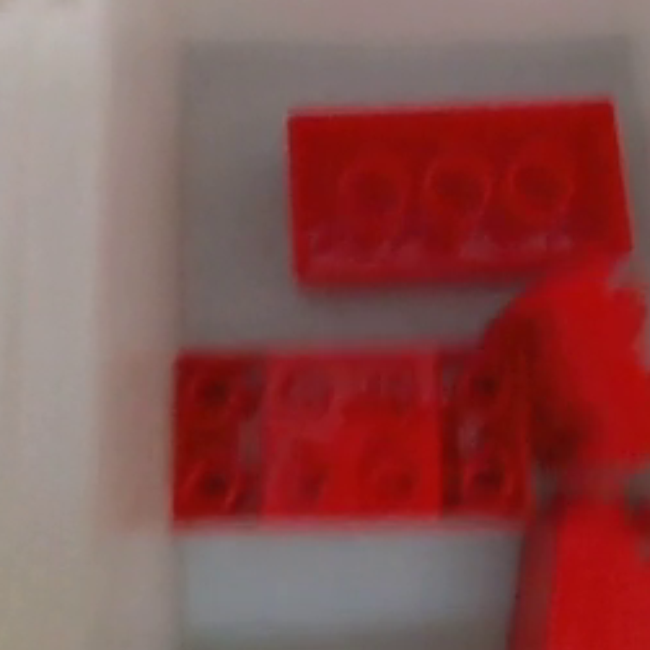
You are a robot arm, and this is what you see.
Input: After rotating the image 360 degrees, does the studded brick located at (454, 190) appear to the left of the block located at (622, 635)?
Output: yes
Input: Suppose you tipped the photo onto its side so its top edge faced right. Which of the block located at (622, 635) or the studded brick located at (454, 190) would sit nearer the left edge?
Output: the block
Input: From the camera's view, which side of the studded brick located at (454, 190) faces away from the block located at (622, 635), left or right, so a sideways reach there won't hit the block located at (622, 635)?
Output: left
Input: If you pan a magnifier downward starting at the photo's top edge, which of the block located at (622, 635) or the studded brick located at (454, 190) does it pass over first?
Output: the studded brick
